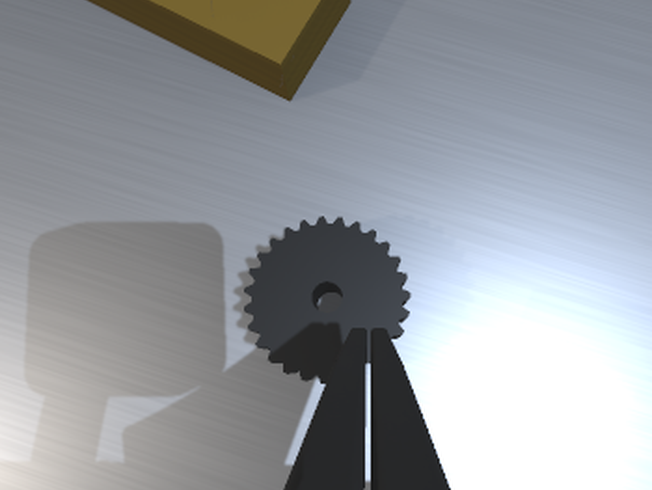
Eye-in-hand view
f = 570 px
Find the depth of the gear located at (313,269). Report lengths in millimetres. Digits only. 153
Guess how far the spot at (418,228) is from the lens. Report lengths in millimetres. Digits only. 177
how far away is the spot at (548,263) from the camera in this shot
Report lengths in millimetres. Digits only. 173
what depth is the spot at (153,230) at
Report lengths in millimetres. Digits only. 182
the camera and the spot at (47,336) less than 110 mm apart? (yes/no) No.
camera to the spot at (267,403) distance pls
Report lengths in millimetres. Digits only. 170
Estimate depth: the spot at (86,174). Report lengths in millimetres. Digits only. 187
